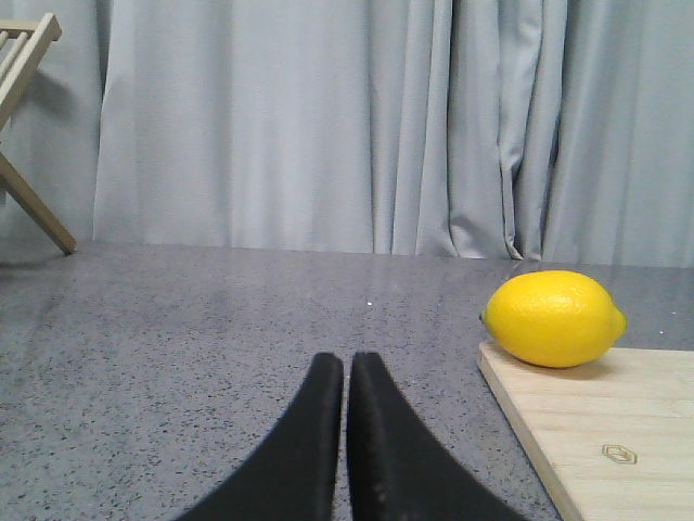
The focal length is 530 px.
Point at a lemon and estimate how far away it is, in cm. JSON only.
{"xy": [554, 318], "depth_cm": 35.0}
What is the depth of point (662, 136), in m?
0.742
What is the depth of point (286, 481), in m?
0.068
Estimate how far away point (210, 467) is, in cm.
28.3
